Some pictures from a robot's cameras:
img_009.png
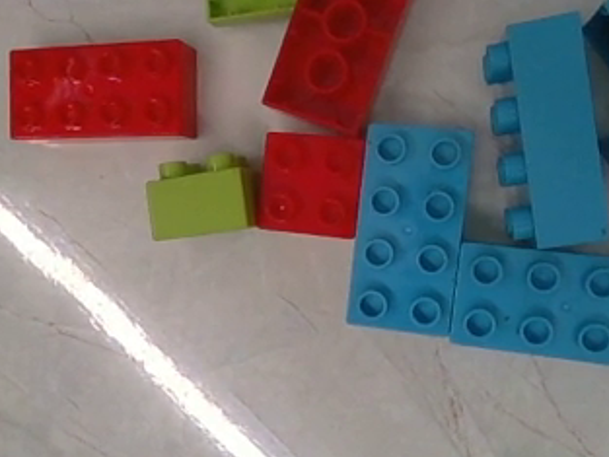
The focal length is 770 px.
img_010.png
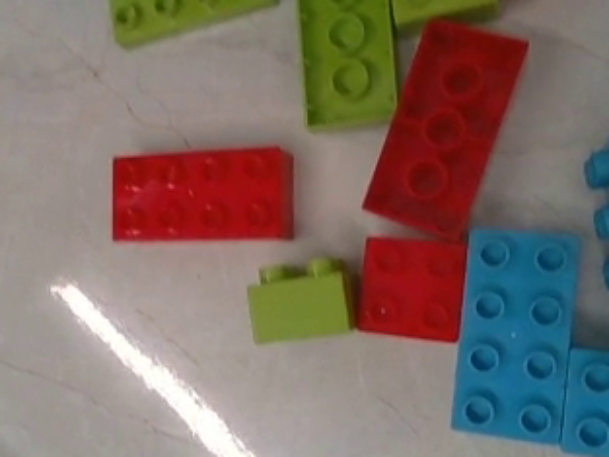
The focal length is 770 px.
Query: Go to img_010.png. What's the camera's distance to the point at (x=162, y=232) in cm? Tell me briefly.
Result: 27.0 cm.
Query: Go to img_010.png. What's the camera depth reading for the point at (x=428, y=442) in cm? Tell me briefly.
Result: Maybe 26.2 cm.
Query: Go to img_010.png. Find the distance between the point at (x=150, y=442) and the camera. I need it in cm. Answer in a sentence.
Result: I'd estimate 28.5 cm.
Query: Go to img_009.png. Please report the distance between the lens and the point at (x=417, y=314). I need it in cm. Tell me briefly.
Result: Roughly 24.1 cm.
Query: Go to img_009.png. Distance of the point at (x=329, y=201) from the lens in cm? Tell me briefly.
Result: About 24.2 cm from the camera.
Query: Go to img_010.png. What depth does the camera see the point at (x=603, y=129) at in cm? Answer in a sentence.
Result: I'd estimate 25.7 cm.
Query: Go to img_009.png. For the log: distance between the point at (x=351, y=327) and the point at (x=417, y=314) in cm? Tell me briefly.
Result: Straight line: 3.0 cm.
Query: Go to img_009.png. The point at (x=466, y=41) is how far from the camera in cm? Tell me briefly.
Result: Estimated at 25.6 cm.
